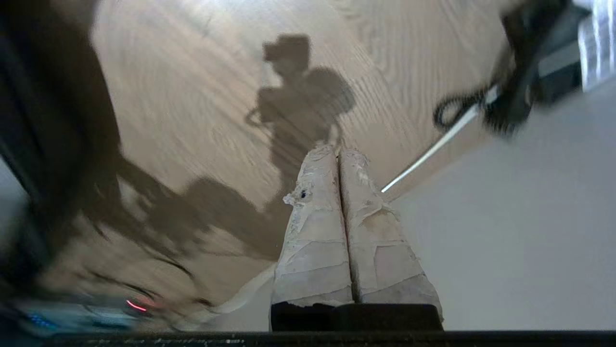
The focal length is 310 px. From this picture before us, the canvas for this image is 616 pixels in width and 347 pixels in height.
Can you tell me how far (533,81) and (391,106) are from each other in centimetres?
24.4

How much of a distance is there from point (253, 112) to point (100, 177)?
326 millimetres

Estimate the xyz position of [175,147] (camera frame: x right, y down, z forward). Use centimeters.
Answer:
(-25.0, -5.0, 57.6)

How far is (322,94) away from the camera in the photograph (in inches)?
21.86

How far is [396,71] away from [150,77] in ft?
1.378

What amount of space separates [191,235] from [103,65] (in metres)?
0.374

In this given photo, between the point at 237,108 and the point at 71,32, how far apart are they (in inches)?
10.49

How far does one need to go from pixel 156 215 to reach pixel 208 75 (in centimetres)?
32.4

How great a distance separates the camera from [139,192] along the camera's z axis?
0.617 meters

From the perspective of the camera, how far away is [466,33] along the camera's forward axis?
0.532 m

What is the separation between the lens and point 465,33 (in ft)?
1.744

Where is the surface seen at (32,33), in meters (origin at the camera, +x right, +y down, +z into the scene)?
(-0.411, -0.209, 0.455)

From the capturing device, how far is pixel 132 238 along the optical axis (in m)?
0.678

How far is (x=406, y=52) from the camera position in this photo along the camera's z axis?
53.5 centimetres

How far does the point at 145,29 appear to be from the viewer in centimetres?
47.1

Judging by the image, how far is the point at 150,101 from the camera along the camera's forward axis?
52.8 cm

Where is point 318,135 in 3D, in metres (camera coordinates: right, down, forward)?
(0.016, -0.075, 0.595)

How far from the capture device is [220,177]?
0.619m
